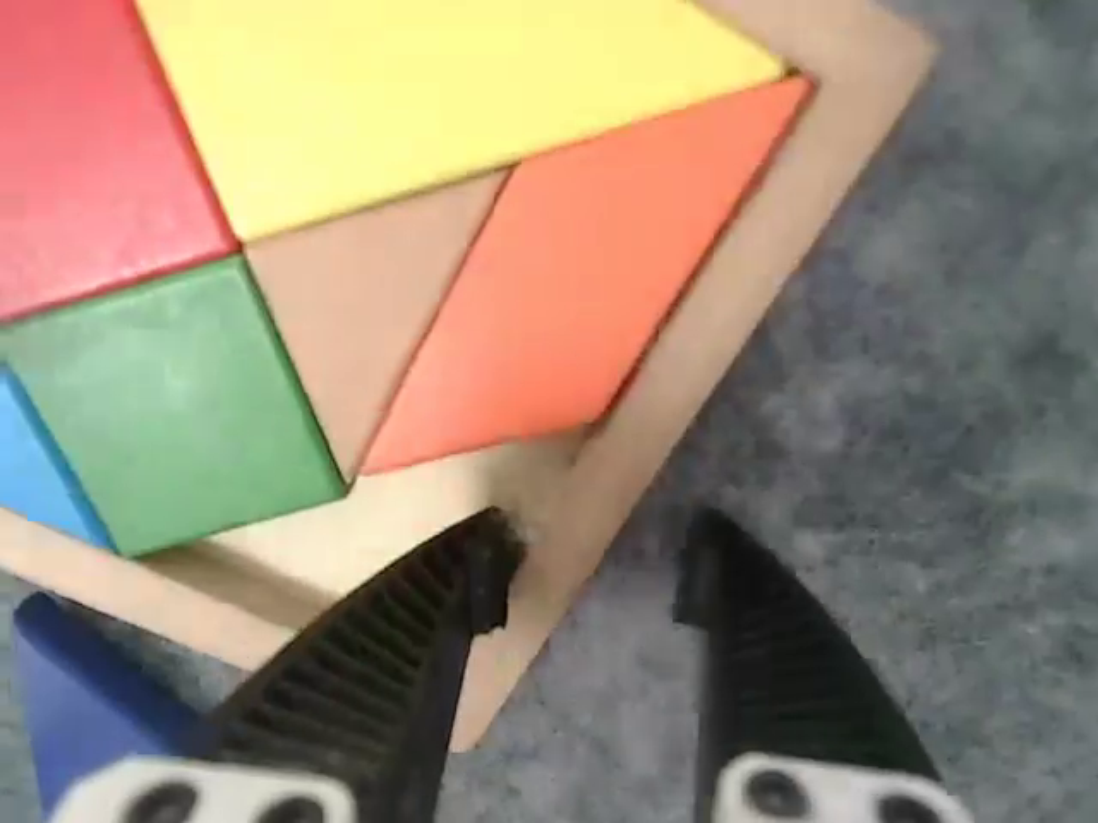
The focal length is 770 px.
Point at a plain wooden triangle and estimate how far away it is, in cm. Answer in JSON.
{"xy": [369, 283], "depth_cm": 10.3}
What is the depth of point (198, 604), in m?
0.120
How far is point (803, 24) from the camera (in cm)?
9.1
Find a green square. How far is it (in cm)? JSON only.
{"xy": [163, 403], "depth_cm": 10.7}
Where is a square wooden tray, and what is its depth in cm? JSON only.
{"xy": [707, 328], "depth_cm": 10.5}
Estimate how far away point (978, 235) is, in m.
0.105
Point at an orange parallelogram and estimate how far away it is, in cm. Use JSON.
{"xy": [584, 292], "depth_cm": 10.3}
